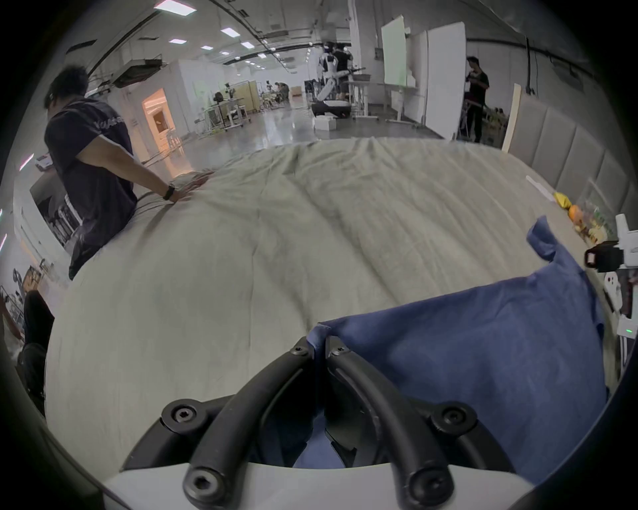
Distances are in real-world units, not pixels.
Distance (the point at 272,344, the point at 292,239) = 14.7 cm
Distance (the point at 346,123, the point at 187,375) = 339.6 cm
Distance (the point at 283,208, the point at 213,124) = 647.1 cm
